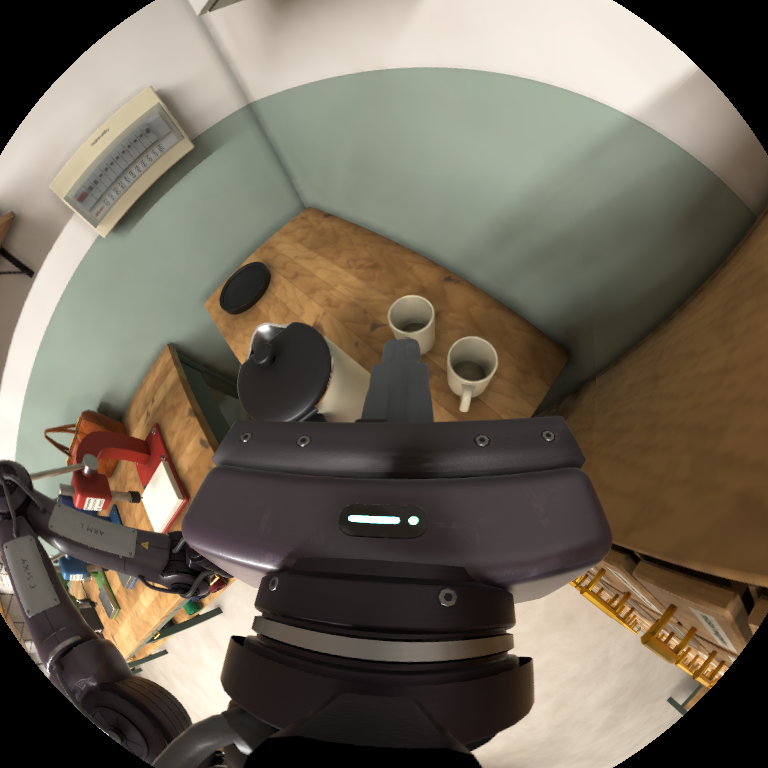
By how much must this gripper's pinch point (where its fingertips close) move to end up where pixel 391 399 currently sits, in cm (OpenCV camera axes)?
(-0.8, 2.5, -5.3)

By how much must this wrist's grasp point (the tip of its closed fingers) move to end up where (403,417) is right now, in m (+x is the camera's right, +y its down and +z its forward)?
(-0.004, 0.031, -0.063)

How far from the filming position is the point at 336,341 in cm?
56.9

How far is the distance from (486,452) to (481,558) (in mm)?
29

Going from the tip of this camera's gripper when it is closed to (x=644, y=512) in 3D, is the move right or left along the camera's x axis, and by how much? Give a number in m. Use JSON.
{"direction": "right", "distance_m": 0.165}

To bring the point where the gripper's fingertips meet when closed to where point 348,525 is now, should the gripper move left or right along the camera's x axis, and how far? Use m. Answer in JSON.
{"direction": "left", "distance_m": 0.019}

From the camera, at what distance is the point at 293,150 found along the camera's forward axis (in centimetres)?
52.2

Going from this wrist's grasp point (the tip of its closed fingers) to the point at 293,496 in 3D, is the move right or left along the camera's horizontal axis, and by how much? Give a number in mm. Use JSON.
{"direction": "left", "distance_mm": 33}

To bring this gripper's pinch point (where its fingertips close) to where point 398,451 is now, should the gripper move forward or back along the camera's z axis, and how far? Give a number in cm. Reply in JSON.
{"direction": "back", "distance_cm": 9.3}

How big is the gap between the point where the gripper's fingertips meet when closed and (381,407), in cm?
6.6

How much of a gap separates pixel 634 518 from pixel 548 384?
14.82 inches

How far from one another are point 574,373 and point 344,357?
0.498 metres

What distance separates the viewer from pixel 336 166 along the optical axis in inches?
19.49

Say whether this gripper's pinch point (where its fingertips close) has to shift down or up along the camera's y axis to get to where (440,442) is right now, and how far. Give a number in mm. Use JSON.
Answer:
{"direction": "down", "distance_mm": 34}

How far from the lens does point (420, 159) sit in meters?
0.341

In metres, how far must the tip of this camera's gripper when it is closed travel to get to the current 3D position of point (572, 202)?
0.314

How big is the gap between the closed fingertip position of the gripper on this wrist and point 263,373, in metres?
0.170

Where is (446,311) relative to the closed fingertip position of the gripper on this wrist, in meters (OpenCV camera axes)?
(0.119, -0.133, 0.376)

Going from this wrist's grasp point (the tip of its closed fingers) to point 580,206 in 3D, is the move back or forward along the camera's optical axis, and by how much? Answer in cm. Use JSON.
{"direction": "forward", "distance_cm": 5.7}

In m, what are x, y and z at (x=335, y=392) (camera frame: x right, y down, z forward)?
(-0.049, 0.009, 0.272)
